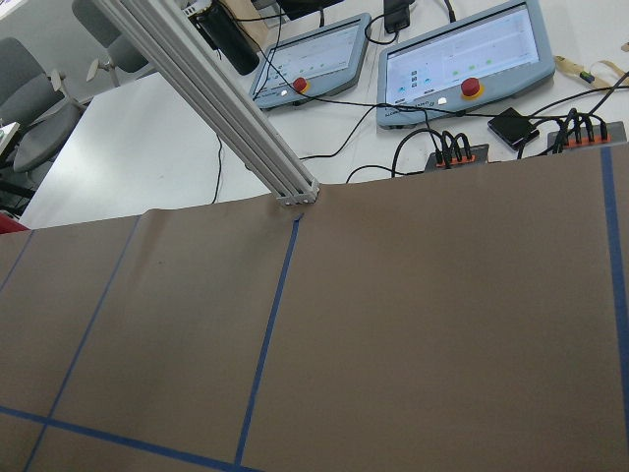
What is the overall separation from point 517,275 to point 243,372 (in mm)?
356

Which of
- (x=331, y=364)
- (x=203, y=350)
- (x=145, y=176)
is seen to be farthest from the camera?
(x=145, y=176)

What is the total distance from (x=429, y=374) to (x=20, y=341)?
820 millimetres

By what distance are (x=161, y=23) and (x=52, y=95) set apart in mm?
2743

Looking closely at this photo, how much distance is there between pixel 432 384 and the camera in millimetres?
469

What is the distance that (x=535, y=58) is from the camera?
722mm

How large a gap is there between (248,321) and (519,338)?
35.0 cm

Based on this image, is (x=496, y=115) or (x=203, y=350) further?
(x=496, y=115)

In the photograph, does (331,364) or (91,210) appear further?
(91,210)

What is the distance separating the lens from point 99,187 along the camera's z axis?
130.1 cm

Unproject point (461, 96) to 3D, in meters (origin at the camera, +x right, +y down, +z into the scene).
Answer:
(0.242, -0.229, 0.755)

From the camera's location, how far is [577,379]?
0.41 meters

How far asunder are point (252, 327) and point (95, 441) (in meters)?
0.29

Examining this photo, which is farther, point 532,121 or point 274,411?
point 532,121

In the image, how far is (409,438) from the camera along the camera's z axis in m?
0.45

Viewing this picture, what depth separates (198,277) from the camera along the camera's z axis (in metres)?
0.73

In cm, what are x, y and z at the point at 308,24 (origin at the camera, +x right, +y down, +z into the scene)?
(-2.0, -54.6, 117.9)

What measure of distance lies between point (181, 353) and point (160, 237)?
26.1cm

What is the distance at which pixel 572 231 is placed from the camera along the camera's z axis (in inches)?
18.91

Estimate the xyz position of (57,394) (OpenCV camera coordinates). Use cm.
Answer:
(-43.1, 26.7, 75.6)

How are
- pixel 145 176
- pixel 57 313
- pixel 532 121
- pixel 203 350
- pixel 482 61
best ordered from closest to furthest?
pixel 203 350 < pixel 532 121 < pixel 482 61 < pixel 57 313 < pixel 145 176

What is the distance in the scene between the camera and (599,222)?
0.47 m

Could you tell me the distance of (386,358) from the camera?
0.51 meters
